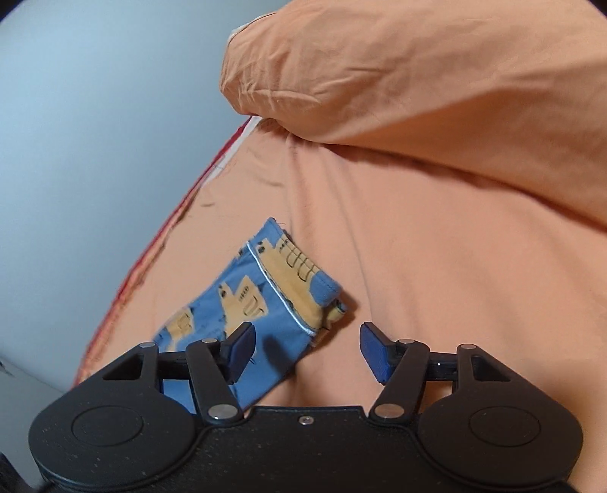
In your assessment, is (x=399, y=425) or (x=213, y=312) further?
(x=213, y=312)

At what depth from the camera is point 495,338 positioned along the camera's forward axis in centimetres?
10.4

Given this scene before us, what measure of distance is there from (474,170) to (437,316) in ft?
0.308

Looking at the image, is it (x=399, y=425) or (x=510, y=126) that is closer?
(x=399, y=425)

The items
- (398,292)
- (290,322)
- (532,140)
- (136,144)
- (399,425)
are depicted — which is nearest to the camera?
(399,425)

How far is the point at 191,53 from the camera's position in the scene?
3.784ft

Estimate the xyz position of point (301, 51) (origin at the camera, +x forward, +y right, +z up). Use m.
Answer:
(0.186, -0.005, 0.176)

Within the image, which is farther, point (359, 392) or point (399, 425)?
point (359, 392)

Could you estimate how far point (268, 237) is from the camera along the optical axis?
226mm

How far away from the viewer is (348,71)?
159mm

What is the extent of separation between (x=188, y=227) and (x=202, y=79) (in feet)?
4.260

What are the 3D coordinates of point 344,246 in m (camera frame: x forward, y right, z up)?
(0.196, 0.026, 0.013)

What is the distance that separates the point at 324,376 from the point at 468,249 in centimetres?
10.7

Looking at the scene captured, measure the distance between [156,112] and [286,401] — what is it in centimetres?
153.1

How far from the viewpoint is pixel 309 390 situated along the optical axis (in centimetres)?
15.2

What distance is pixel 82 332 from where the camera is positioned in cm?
113.9

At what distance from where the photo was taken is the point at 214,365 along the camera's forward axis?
7.8 cm

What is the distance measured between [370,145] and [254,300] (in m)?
0.153

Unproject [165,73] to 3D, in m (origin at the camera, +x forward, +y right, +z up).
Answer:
(1.111, -0.757, 1.012)

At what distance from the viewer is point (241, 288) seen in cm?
22.9

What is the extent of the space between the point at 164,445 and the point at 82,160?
151.6cm

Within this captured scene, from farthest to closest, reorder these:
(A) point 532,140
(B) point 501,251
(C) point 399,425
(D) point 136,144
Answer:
(D) point 136,144 > (B) point 501,251 > (A) point 532,140 > (C) point 399,425

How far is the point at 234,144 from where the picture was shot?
59.4 cm
